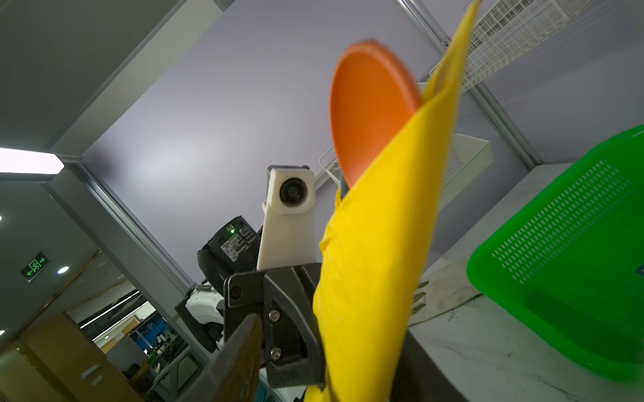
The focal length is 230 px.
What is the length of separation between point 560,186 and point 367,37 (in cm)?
57.1

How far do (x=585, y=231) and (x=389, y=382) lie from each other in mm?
545

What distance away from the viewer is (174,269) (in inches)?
27.20

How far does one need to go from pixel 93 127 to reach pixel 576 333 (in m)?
1.397

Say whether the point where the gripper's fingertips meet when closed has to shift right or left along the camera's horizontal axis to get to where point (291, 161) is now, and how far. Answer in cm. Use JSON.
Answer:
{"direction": "left", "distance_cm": 7.9}

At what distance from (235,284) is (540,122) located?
805 mm

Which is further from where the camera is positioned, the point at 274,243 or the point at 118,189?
the point at 118,189

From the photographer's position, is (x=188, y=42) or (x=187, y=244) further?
(x=188, y=42)

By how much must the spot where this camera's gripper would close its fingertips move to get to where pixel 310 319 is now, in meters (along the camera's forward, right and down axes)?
(0.015, -0.003, 0.006)

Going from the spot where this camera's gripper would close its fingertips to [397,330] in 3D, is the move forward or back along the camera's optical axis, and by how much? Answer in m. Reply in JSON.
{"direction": "back", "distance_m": 0.037}

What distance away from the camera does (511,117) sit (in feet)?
2.148

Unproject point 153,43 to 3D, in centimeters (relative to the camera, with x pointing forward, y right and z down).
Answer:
(84.2, -61.4, -53.0)

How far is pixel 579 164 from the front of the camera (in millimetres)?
394

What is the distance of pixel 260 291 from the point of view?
0.525ft

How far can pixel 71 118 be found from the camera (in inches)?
33.88

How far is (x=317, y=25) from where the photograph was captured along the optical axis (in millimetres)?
662

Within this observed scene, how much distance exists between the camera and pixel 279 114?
2.220 ft

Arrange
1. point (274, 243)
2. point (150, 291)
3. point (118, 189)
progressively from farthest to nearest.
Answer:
point (150, 291), point (118, 189), point (274, 243)

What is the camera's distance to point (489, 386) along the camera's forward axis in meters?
0.339

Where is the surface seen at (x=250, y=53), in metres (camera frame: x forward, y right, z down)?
(0.667, -0.202, -0.392)

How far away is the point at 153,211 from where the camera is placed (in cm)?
69.3

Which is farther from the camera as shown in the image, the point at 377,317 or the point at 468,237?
the point at 468,237

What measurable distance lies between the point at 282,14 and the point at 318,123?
0.314m

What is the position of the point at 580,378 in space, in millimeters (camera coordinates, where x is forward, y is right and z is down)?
(280, 325, 213)

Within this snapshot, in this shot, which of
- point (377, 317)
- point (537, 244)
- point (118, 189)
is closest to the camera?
point (377, 317)

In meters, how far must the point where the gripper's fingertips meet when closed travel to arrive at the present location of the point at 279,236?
0.092

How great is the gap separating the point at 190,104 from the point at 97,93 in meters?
0.498
